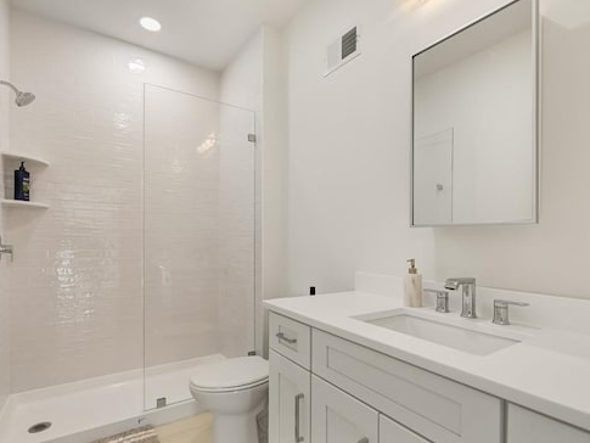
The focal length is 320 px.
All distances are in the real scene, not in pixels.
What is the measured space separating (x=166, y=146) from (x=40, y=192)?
947 mm

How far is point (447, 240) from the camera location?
1303mm

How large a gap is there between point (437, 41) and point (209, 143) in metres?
2.00

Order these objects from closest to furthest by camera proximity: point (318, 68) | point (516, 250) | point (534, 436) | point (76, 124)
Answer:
point (534, 436) < point (516, 250) < point (318, 68) < point (76, 124)

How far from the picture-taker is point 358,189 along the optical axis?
5.68 feet

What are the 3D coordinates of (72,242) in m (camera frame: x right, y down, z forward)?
(-1.69, 0.17, 2.43)

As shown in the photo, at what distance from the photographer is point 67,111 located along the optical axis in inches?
96.6

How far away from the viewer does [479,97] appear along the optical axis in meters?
1.23

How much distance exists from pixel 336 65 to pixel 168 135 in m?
1.56

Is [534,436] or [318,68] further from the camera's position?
[318,68]

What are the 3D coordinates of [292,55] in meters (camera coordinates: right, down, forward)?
(-0.02, -1.19, 2.34)

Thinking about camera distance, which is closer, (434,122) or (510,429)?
(510,429)

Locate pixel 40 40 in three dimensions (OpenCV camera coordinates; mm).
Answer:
(-1842, -1302, 2386)

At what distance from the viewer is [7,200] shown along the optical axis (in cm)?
213

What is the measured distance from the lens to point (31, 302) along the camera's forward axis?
227 centimetres

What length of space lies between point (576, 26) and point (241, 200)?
211 centimetres

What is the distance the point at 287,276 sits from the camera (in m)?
2.34

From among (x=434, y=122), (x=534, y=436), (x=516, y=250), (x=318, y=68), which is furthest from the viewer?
(x=318, y=68)

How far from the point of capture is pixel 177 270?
8.59ft

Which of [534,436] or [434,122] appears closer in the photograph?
[534,436]

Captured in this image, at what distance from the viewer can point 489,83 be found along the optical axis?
1192mm

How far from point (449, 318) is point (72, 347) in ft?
8.62

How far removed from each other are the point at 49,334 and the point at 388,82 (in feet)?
9.22
